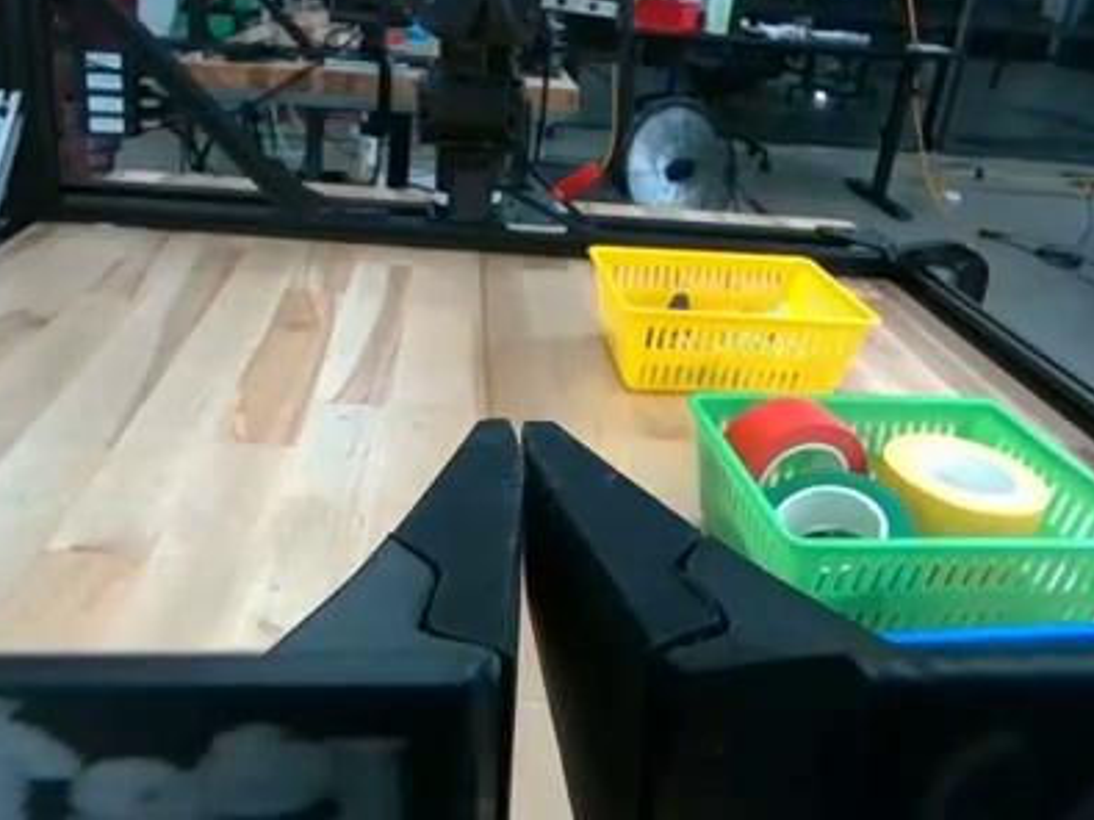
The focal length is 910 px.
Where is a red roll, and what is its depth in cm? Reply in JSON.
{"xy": [785, 433], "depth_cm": 37.6}
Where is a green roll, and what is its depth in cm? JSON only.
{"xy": [835, 505], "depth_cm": 36.5}
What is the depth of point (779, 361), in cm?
52.3
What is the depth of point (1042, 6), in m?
4.39
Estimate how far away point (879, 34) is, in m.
4.27
